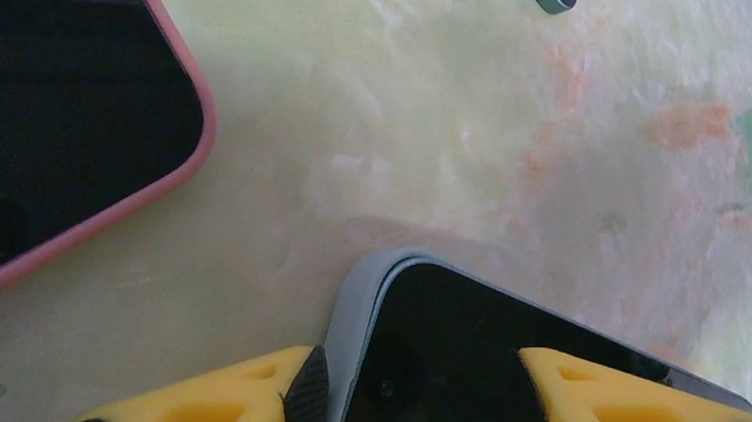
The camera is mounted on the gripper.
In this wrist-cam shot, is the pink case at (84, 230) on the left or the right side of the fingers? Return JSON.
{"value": "left"}
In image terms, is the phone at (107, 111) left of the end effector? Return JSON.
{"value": true}
